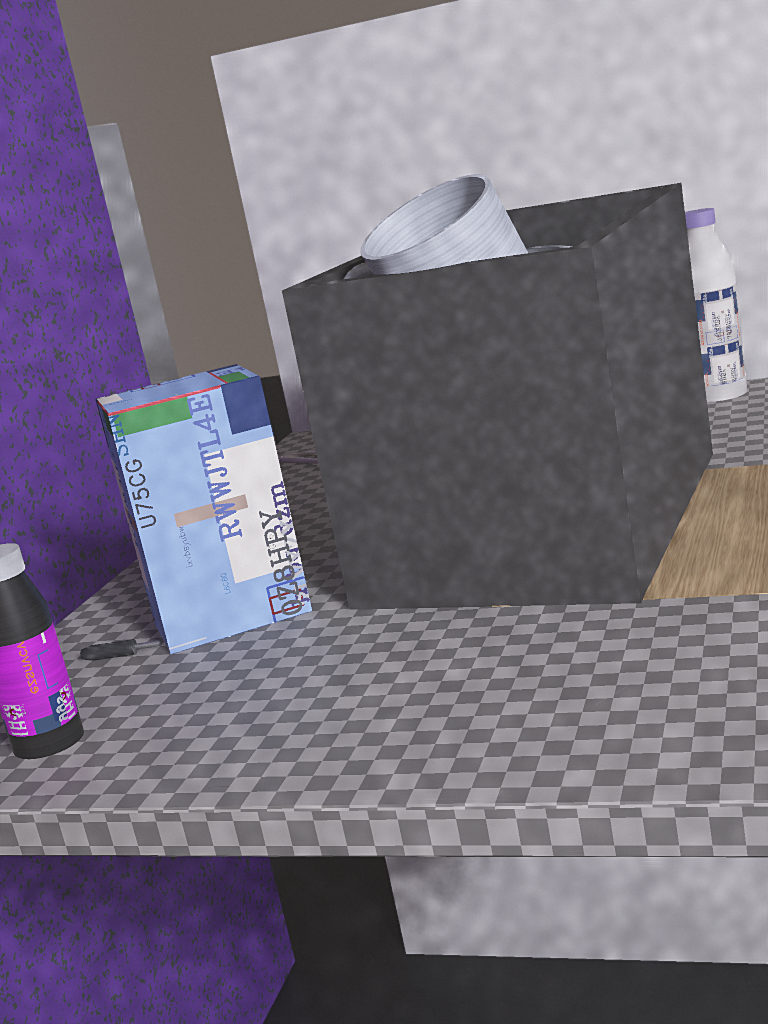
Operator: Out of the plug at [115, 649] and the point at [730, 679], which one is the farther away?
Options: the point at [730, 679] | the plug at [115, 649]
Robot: the plug at [115, 649]
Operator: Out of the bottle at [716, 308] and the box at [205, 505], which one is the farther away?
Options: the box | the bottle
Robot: the bottle
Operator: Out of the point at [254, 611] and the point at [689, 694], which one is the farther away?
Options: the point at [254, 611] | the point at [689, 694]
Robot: the point at [254, 611]
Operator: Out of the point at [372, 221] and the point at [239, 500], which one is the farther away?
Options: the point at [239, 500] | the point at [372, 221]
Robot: the point at [372, 221]
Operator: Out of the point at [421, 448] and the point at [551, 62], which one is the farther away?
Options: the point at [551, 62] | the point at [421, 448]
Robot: the point at [551, 62]
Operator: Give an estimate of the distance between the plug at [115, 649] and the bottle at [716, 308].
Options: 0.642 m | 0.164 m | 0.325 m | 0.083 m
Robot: 0.642 m
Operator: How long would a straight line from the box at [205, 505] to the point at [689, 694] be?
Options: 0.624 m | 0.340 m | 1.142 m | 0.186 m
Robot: 0.340 m
